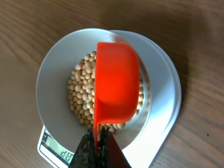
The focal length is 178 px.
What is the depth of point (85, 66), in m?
0.20
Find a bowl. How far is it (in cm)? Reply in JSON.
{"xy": [51, 80], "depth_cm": 20.0}
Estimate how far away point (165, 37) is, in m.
0.21
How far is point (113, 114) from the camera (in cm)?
9.8
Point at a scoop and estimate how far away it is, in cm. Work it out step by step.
Location: (117, 85)
Edge pixels: (94, 92), (138, 94)
Span in the image = √((138 − 94)² + (94 − 92)²) = 44 px
Actual span ≈ 2.6 cm
Distance from the camera = focal length × actual span ÷ span in the image = 178 × 2.6 ÷ 44 = 10.5 cm
